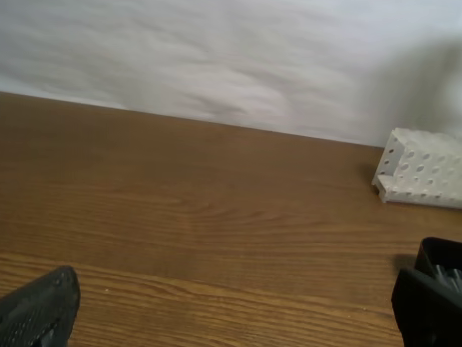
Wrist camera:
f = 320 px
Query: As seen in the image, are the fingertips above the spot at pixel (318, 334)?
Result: yes
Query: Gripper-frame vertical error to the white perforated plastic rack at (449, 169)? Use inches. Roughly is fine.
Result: down: 5 in
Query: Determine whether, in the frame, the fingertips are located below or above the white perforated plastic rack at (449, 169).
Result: below
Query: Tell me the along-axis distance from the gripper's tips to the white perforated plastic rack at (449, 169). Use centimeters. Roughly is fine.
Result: about 33 cm
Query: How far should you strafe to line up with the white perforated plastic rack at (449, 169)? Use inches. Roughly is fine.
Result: right: 11 in
